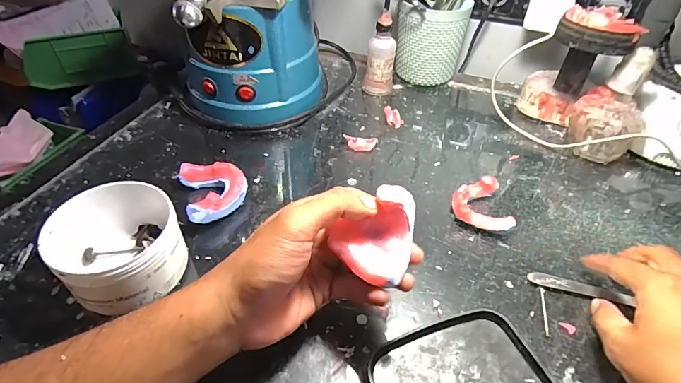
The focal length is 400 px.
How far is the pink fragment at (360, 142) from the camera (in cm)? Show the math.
Endpoints: (343, 136), (378, 140)
Actual size ≈ 4.1 cm
Apparent size = √((378 - 343)² + (140 - 136)²) = 35 px
Depth = focal length × actual size / apparent size = 400 × 4.1 / 35 = 46.9 cm
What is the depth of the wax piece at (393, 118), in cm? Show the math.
Endpoints: (387, 105), (398, 128)
Actual size ≈ 3.3 cm
Apparent size = √((398 - 387)² + (128 - 105)²) = 25 px
Depth = focal length × actual size / apparent size = 400 × 3.3 / 25 = 52.8 cm
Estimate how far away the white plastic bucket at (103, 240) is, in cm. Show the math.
Endpoints: (45, 264), (174, 206)
Actual size ≈ 11.5 cm
Apparent size = √((174 - 45)² + (264 - 206)²) = 141 px
Depth = focal length × actual size / apparent size = 400 × 11.5 / 141 = 32.6 cm
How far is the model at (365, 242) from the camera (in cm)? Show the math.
Endpoints: (383, 184), (382, 287)
Actual size ≈ 6.8 cm
Apparent size = √((383 - 382)² + (287 - 184)²) = 103 px
Depth = focal length × actual size / apparent size = 400 × 6.8 / 103 = 26.4 cm
